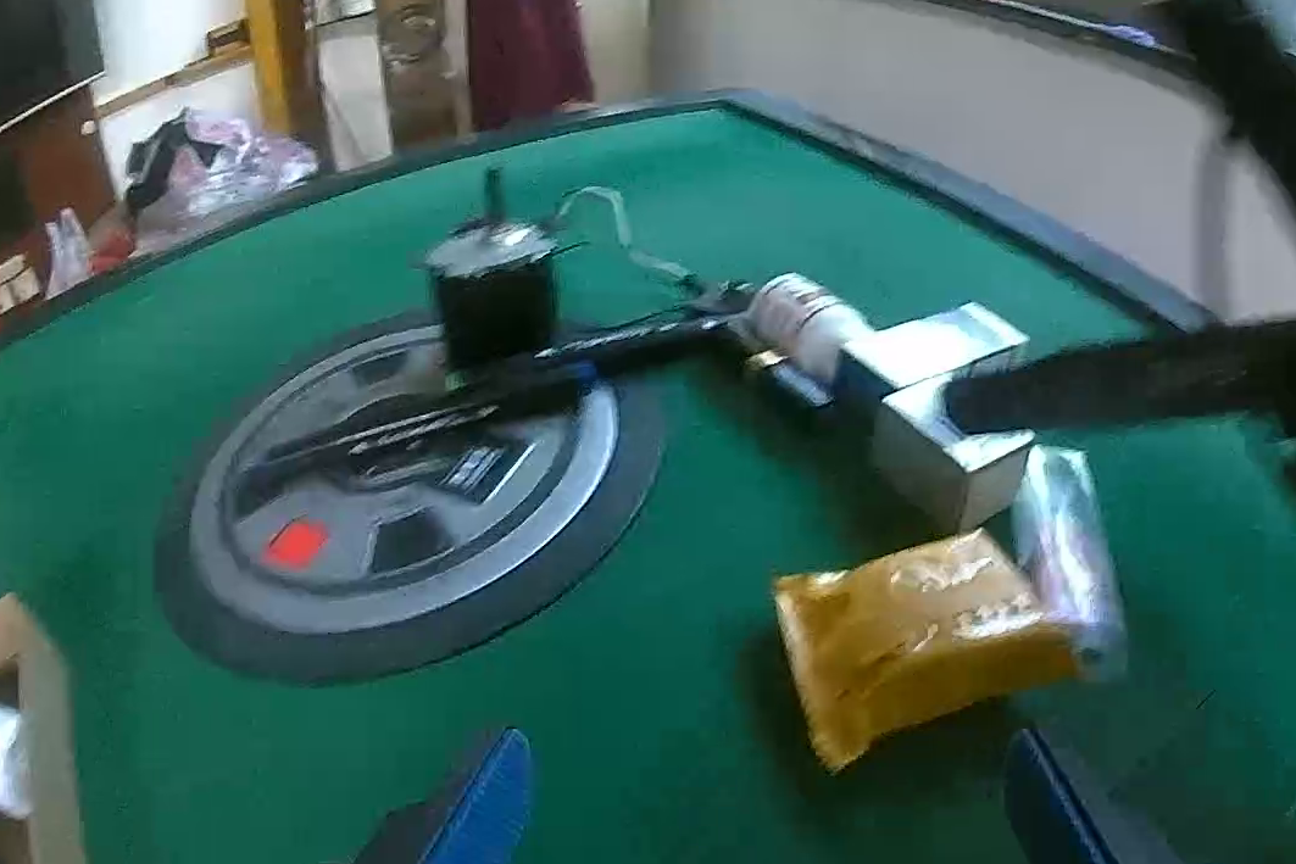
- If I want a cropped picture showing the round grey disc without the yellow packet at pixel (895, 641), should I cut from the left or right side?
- right
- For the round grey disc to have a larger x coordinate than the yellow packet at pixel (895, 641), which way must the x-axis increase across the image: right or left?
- left
